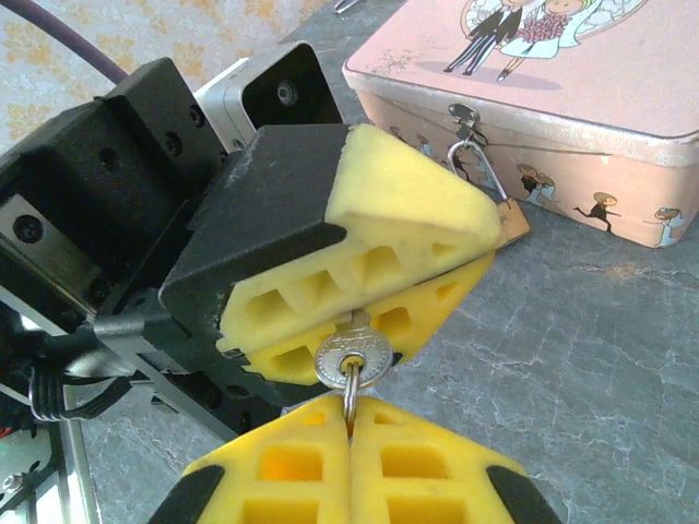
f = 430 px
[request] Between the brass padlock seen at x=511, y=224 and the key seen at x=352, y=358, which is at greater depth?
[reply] The brass padlock.
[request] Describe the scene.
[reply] Two robot grippers with yellow, hollowed fingers meet over a grey, veined surface, with a silvery key on a ring between them. Behind them is a pink tin decorated with cartoon figures, with a padlock hanging from its clasp.
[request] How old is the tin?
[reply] The photo can't show how old the tin is.
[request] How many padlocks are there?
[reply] There is one padlock.
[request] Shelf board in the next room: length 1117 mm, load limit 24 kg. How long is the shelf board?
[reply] The shelf board is 1117 mm long.
